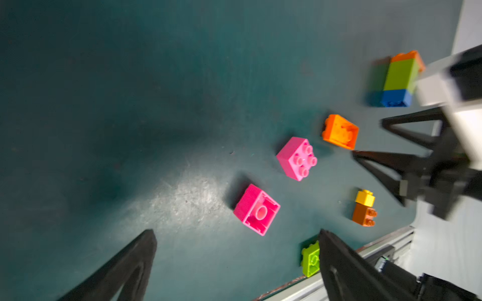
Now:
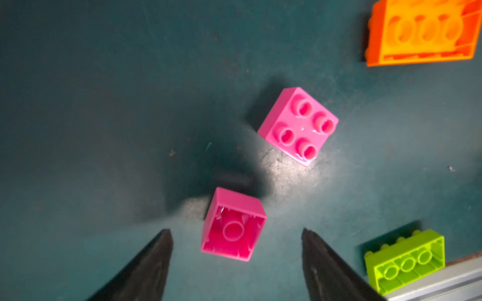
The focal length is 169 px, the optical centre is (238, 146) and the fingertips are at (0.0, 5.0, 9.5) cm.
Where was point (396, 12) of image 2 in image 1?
[336, 122]
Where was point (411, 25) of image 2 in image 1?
[339, 129]
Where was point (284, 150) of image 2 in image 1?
[295, 168]
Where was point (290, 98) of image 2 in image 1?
[302, 142]
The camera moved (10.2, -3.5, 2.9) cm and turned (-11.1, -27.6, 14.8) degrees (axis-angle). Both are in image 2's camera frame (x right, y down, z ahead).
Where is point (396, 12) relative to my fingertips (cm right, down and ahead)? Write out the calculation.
In image 1: (336, 122)
Lens distortion: small
With the camera's turn undone = (336, 122) rotated by (11.1, 27.6, -14.8) degrees = (499, 1)
Parallax in x = 499 − 396 = 103 px
Pixels from centre = 499 − 238 = 261 px
Depth = (focal length × move right − pixels from centre × move ahead) ÷ parallax = (169 × 10.2 − 261 × 2.9) ÷ 103 = (1723.8 − 756.9) ÷ 103 = 966.9 ÷ 103 = 9.4 cm
Right of the camera ≈ 8.8 cm
Down from the camera ≈ -7.0 cm
Offset = (right, down, depth) − fingertips = (8.8, -7.0, 9.4) − (0.0, 5.0, 9.5) = (8.8, -12.0, -0.1) cm
Is that point where the fingertips would close? no
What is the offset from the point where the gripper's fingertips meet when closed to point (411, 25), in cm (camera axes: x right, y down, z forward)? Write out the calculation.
In image 1: (339, 129)
Lens distortion: small
With the camera's turn undone = (339, 129) rotated by (11.1, 27.6, -14.8) degrees = (509, 10)
Parallax in x = 509 − 411 = 98 px
Pixels from centre = 509 − 238 = 271 px
Depth = (focal length × move right − pixels from centre × move ahead) ÷ parallax = (169 × 10.2 − 271 × 2.9) ÷ 98 = (1723.8 − 785.9) ÷ 98 = 937.9 ÷ 98 = 9.6 cm
Right of the camera ≈ 9.9 cm
Down from the camera ≈ -6.4 cm
Offset = (right, down, depth) − fingertips = (9.9, -6.4, 9.6) − (0.0, 5.0, 9.5) = (9.9, -11.4, 0.1) cm
Is that point where the fingertips would close? no
